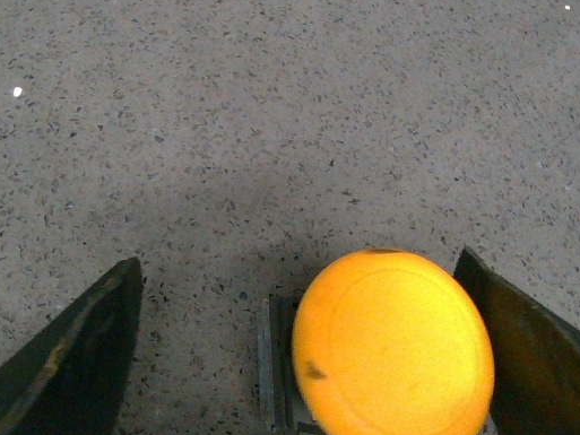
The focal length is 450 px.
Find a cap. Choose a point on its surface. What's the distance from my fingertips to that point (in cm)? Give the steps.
Where the fingertips would meet: pixel (287, 268), depth ≈ 10.2 cm
Cap: pixel (391, 344), depth ≈ 7.7 cm
Ahead = object depth - fingertip depth = 7.7 - 10.2 = -2.5 cm
Right of the fingertips ≈ 1.6 cm
Down from the fingertips ≈ 0.8 cm
Distance = √(ahead² + right² + down²) = √((-2.5)² + 1.6² + 0.8²) = 3.1 cm
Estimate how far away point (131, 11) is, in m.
0.198
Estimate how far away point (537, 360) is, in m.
0.074
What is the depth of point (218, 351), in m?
0.140
